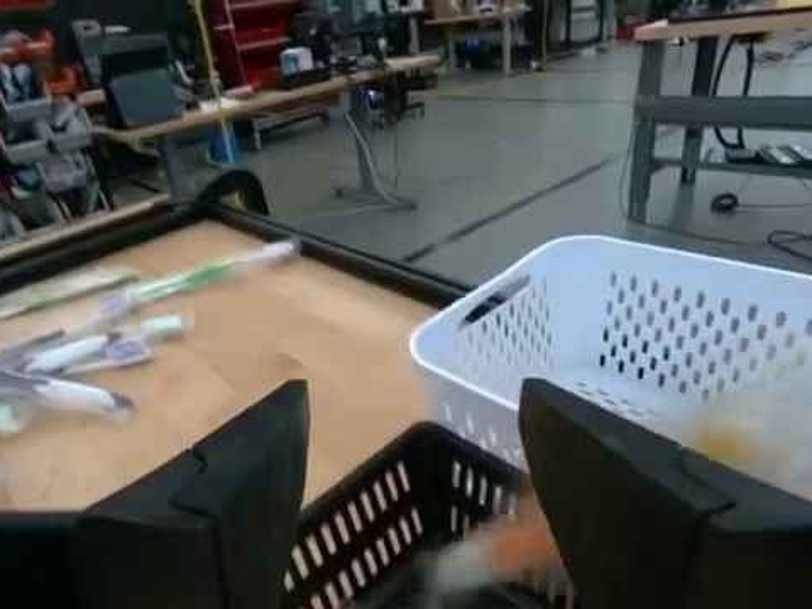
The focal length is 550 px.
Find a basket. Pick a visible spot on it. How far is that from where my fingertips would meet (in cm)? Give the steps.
Where the fingertips would meet: at (412, 401), depth: about 10.9 cm
Basket: at (648, 323), depth: about 29.8 cm
Ahead = object depth - fingertip depth = 29.8 - 10.9 = 18.9 cm
Right of the fingertips: about 14.7 cm
Down from the fingertips: about -1.0 cm
Distance = sqrt(ahead^2 + right^2 + down^2) = sqrt(18.9^2 + 14.7^2 + (-1.0)^2) = 24.0 cm
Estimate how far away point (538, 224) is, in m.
2.619
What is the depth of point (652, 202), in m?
2.623
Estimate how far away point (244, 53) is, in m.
4.699
